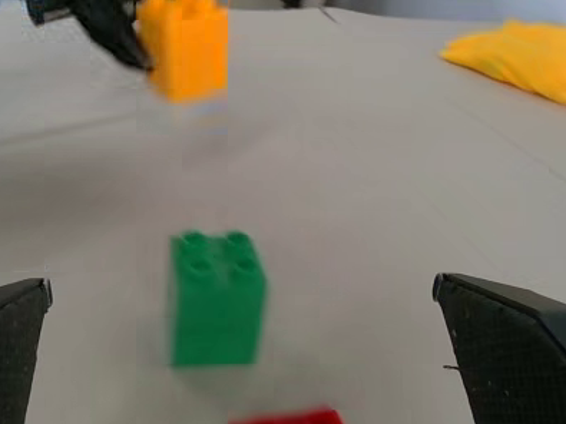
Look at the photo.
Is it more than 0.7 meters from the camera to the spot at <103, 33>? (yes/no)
No
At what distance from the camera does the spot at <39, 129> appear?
Approximately 0.359 meters
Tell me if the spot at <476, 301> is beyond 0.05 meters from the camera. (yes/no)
Yes
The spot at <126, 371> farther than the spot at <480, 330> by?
Approximately 0.106 meters
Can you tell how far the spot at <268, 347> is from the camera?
Approximately 0.221 meters
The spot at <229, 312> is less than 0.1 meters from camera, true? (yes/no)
No
